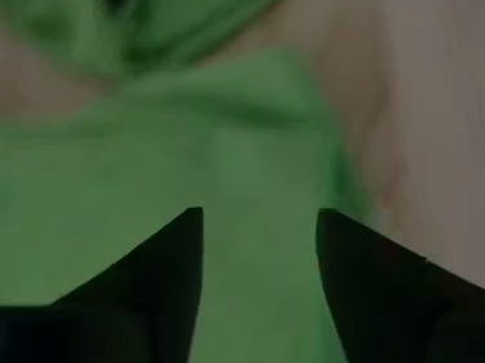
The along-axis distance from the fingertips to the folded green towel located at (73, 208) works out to 64 millimeters.
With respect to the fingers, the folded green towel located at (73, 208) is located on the left.
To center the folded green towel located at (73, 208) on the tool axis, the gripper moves 78 millimeters to the left and 25 millimeters down.
